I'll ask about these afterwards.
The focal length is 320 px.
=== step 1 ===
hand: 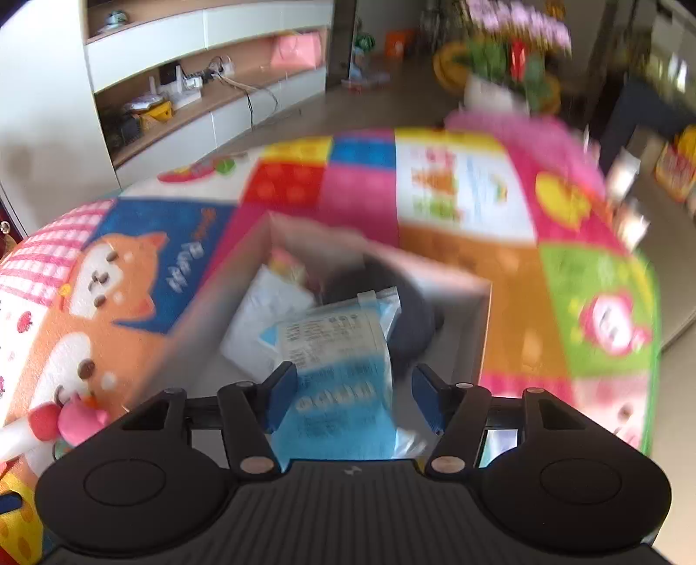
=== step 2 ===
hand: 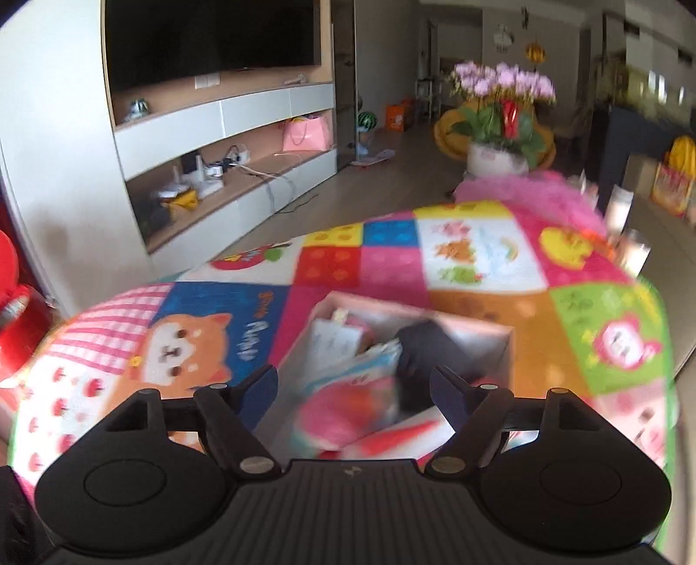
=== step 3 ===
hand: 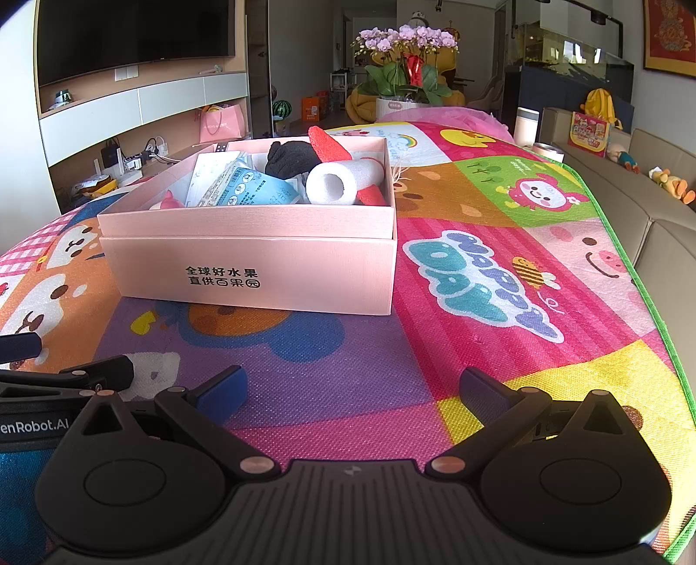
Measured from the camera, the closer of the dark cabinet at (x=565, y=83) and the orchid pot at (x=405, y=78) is the orchid pot.
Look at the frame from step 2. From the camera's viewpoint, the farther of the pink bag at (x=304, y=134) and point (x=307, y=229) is the pink bag at (x=304, y=134).
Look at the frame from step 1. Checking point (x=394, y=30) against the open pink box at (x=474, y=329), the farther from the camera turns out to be point (x=394, y=30).
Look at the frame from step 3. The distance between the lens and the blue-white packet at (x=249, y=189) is 0.205 meters.
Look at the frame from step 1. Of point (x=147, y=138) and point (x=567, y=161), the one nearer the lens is point (x=567, y=161).
